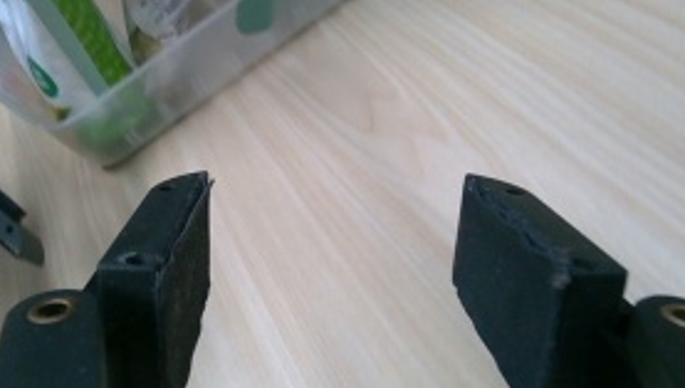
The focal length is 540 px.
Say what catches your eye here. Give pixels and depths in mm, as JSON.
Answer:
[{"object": "bin", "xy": [191, 72], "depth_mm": 302}]

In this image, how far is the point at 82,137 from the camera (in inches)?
11.41

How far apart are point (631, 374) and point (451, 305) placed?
5.80 inches

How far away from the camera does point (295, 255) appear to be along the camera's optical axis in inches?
9.81

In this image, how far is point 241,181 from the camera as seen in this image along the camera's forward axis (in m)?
0.285

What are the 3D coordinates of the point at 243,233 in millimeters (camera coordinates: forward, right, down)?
(265, -50, 20)

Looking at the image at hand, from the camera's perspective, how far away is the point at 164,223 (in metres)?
0.080

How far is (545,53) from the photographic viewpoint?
0.889 ft

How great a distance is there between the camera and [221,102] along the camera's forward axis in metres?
0.326

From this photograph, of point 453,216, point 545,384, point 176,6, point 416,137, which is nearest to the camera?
point 545,384

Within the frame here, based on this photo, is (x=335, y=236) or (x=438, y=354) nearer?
(x=438, y=354)

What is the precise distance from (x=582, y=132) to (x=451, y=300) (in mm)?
94

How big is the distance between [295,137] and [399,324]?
12.0 centimetres

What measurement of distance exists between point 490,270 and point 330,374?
0.138m

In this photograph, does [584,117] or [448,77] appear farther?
[448,77]

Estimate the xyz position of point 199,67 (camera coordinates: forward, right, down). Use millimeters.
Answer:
(304, -84, -74)

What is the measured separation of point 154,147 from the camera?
1.058 feet

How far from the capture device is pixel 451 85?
0.278 metres
